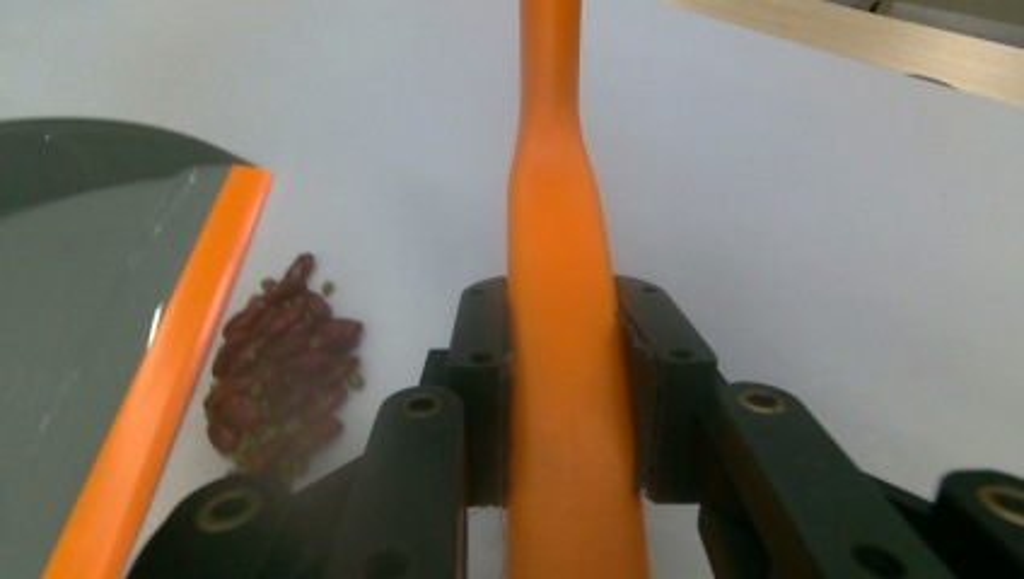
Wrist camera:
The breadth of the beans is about 56 mm.
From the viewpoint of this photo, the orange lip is 183 mm away.
